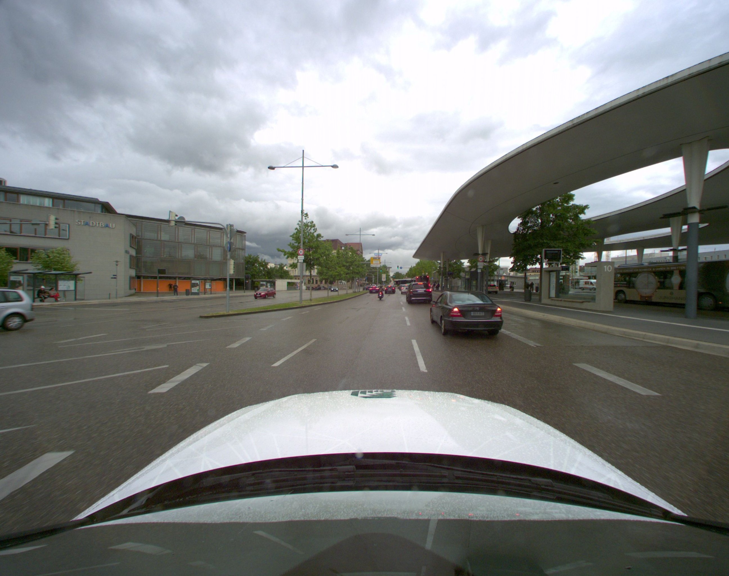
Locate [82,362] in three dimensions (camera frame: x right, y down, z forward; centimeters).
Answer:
(-610, 160, 581)

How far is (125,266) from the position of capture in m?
38.8

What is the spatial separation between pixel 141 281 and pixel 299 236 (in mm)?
43879

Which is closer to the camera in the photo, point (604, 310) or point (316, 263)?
point (604, 310)

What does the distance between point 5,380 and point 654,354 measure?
12.4 m

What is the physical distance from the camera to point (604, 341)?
290 inches

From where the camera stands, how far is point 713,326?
887cm

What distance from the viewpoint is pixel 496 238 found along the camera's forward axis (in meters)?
34.6

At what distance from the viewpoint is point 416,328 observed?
10227 millimetres

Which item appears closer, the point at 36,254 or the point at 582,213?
the point at 582,213

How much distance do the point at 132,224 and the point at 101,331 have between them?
4364 cm

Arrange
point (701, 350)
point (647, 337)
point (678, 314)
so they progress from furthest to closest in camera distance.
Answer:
1. point (678, 314)
2. point (647, 337)
3. point (701, 350)

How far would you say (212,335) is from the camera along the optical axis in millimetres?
9205

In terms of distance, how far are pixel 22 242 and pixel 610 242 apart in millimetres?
76771

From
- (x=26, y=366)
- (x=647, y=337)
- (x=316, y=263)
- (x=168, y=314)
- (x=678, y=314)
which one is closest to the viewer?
(x=26, y=366)

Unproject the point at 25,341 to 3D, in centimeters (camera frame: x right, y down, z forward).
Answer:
(-1051, 166, 834)

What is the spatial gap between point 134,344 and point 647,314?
19.9 m

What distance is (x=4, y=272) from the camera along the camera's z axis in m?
26.5

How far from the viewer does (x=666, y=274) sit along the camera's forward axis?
17.9 metres

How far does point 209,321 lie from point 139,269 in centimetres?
5046

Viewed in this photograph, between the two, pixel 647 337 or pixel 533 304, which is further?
pixel 533 304

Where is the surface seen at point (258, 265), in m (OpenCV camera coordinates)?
(-31.06, -5.76, 76.17)

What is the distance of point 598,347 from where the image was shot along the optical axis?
6.61 meters
